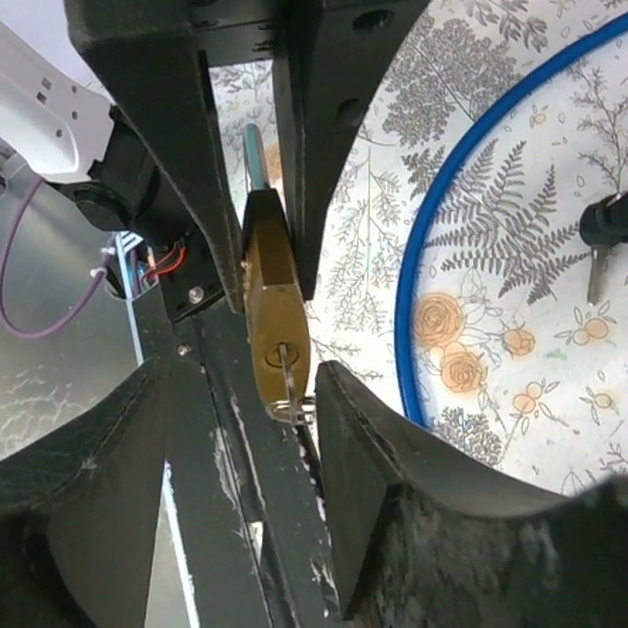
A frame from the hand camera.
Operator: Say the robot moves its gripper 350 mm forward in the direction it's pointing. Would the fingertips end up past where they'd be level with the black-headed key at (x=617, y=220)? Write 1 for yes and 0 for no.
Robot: 1
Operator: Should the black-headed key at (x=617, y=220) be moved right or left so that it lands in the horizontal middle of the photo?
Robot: Left
